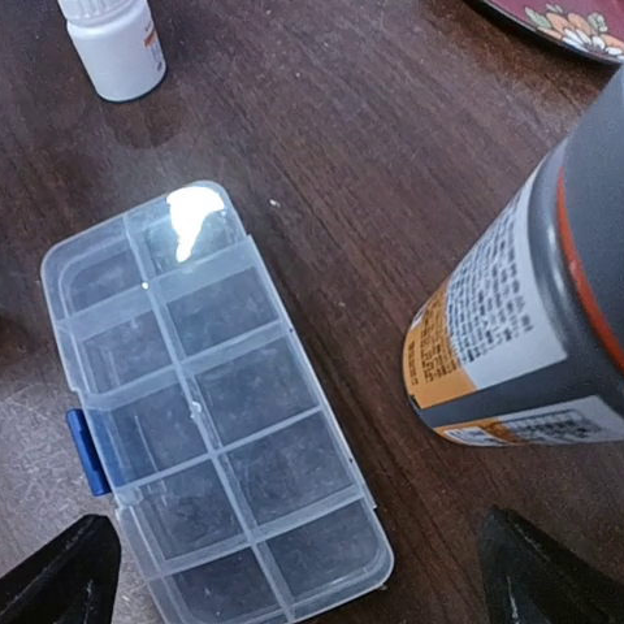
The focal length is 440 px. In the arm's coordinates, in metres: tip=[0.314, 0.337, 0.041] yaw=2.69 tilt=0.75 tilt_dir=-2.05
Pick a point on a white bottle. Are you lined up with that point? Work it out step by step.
White bottle: at (111, 31)
Where the gripper would land if lowered straight down: (296, 526)
Gap right in the picture ~ -0.066 m
Gap up in the picture ~ 0.158 m
Picture right, in the arm's axes = (cos(yaw), sin(yaw)) = (cos(2.69), sin(2.69)) = (-0.900, 0.436)
Picture up, in the arm's axes = (-sin(yaw), cos(yaw)) = (-0.436, -0.900)
Move = gap right * picture right + gap up * picture up = -0.066 * (-0.900, 0.436) + 0.158 * (-0.436, -0.900) = (-0.009, -0.171) m
New position = tip + move = (0.314, 0.337) + (-0.009, -0.171) = (0.305, 0.166) m
Length of the move = sqrt((-0.009)**2 + (-0.171)**2) = 0.171 m
Lined up (within 0.02 m)? 0.171 >= 0.02, so no
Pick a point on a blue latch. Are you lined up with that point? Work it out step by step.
Blue latch: at (99, 484)
Where the gripper would land if lowered straight down: (296, 526)
Gap right in the picture ~ -0.055 m
Gap up in the picture ~ 0.011 m
Picture right, in the arm's axes = (cos(yaw), sin(yaw)) = (cos(2.69), sin(2.69)) = (-0.900, 0.436)
Picture up, in the arm's axes = (-sin(yaw), cos(yaw)) = (-0.436, -0.900)
Move = gap right * picture right + gap up * picture up = -0.055 * (-0.900, 0.436) + 0.011 * (-0.436, -0.900) = (0.045, -0.034) m
New position = tip + move = (0.314, 0.337) + (0.045, -0.034) = (0.359, 0.303) m
Length of the move = sqrt(0.045**2 + (-0.034)**2) = 0.056 m
Lined up (within 0.02 m)? 0.056 >= 0.02, so no
